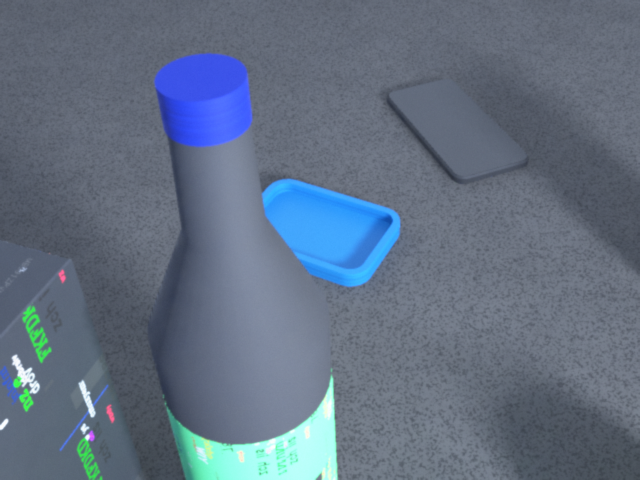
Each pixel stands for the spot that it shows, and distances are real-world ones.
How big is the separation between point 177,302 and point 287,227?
356mm

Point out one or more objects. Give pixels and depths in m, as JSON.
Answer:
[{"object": "tray", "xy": [331, 230], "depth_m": 0.657}]

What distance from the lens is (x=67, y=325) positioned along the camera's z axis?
1.208 feet

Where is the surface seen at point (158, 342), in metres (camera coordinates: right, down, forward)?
(-0.064, 0.041, 0.323)

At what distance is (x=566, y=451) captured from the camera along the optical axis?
0.499m

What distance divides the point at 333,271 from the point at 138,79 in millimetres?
371

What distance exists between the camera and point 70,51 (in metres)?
0.906

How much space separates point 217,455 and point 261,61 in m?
0.599

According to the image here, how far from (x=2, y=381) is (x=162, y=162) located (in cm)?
42.8

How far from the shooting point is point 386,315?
0.590 metres

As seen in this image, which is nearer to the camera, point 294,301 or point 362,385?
point 294,301

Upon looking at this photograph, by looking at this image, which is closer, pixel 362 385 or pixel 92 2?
pixel 362 385

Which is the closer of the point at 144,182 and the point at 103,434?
the point at 103,434

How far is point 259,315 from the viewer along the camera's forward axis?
305mm

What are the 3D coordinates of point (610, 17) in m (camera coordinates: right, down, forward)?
(0.327, -0.251, 0.915)

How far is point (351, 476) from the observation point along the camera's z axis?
19.39 inches

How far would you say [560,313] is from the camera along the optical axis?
1.918ft

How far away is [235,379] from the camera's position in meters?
0.310
